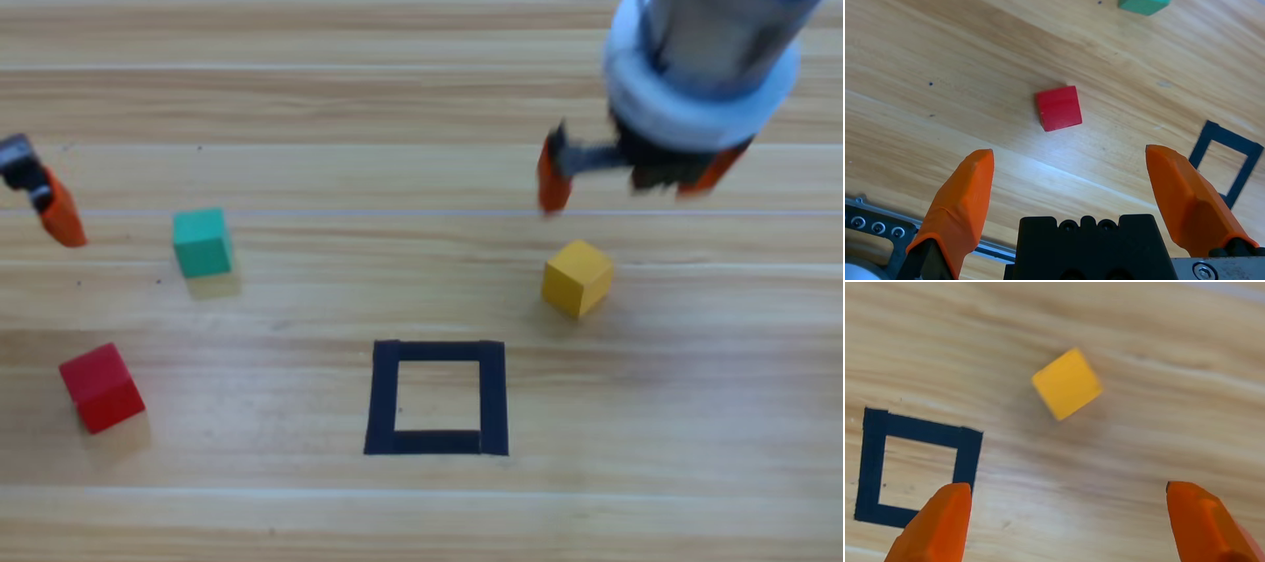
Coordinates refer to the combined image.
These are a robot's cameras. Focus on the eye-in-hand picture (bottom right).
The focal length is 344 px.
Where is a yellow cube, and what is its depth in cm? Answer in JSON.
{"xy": [1066, 384], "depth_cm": 24.9}
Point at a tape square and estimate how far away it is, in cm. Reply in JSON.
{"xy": [917, 479], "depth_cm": 30.3}
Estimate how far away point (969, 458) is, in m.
0.30
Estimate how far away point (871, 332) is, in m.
0.28
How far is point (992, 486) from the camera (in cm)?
30.5
